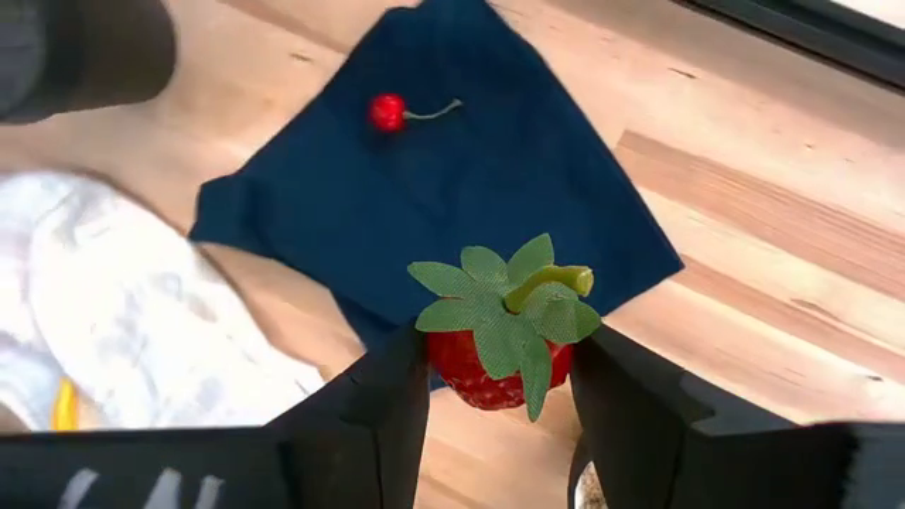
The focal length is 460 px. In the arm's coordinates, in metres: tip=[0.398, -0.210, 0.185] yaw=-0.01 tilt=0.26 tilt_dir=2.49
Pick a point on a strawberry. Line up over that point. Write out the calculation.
Strawberry: at (494, 347)
Where the gripper would land: (506, 331)
Offset right in the picture ≈ 0.000 m
Offset up in the picture ≈ 0.004 m
Picture right, in the arm's axes = (cos(yaw), sin(yaw)) = (cos(-0.01), sin(-0.01)) = (1.000, -0.010)
Picture up, in the arm's axes = (-sin(yaw), cos(yaw)) = (0.010, 1.000)
Move = offset right × picture right + offset up × picture up = 0.000 × (1.000, -0.010) + 0.004 × (0.010, 1.000) = (0.000, 0.004) m
Goal = tip + move = (0.398, -0.210) + (0.000, 0.004) = (0.398, -0.206) m
Length of the move = √(0.000² + 0.004²) = 0.004 m
Lined up before moving (within 0.02 m)? 0.004 < 0.02, so yes
